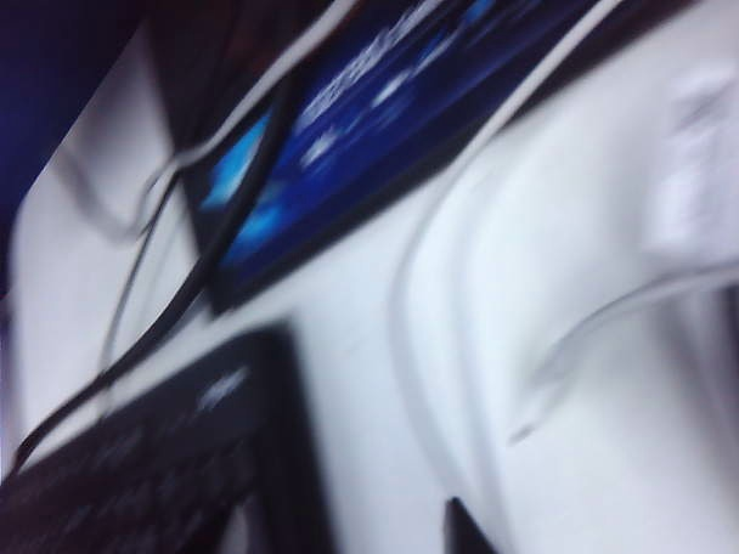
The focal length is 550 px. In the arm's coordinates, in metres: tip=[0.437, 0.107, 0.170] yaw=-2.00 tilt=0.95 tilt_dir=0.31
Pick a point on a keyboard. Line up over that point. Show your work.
Keyboard: pixel (130, 503)
Where the gripper would land: (561, 448)
Gap right in the image ≈ -0.212 m
Gap up in the image ≈ -0.053 m
Image right, in the arm's axes = (cos(yaw), sin(yaw)) = (cos(-2.00), sin(-2.00)) = (-0.416, -0.909)
Image up, in the arm's axes = (-sin(yaw), cos(yaw)) = (0.909, -0.416)
Move = gap right * image right + gap up * image up = -0.212 * (-0.416, -0.909) + (-0.053) * (0.909, -0.416) = (0.040, 0.215) m
New position = tip + move = (0.437, 0.107) + (0.040, 0.215) = (0.477, 0.322) m
Distance to move = sqrt(0.040^2 + 0.215^2) = 0.219 m
Lined up to begin with (within 0.02 m)? 0.219 >= 0.02, so no
